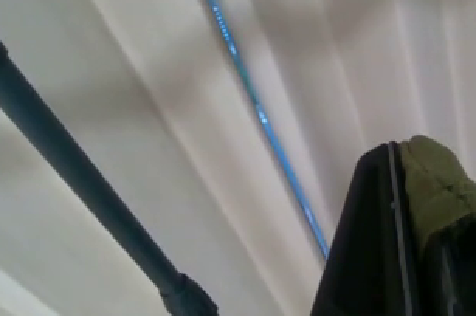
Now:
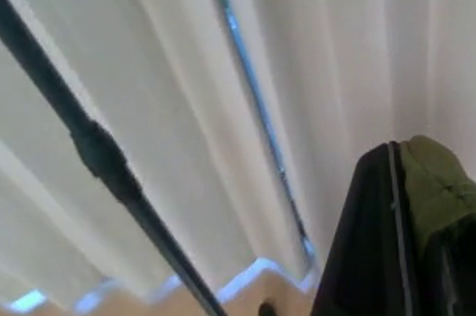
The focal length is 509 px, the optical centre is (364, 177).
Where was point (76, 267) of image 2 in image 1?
out of view
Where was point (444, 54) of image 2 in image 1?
out of view
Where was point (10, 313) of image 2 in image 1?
out of view
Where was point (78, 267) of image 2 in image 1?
out of view
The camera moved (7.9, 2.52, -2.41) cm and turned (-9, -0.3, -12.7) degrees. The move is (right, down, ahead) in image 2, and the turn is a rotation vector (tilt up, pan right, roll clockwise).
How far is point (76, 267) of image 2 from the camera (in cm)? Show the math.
Same point in image 1: out of view, so can't triangulate
Depth by eye ≈ 116.1 cm
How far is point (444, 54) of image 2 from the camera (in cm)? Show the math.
Same point in image 1: out of view, so can't triangulate
Depth by eye ≈ 77.1 cm
